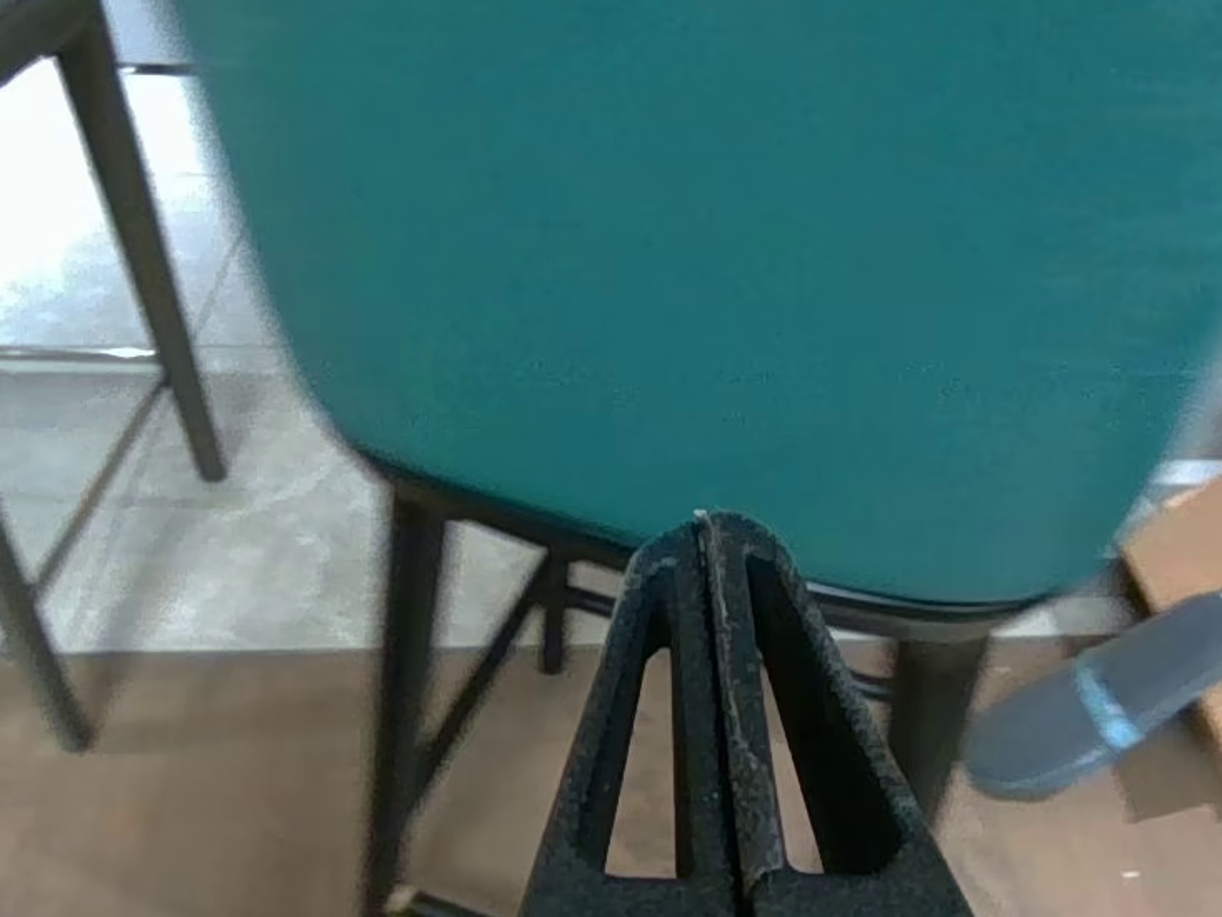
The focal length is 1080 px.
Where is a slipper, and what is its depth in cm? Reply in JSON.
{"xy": [1106, 694], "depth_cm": 95.2}
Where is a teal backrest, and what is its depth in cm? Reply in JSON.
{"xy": [747, 254], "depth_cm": 30.5}
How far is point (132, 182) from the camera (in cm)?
101.6
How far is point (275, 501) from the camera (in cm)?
126.4
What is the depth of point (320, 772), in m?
0.990
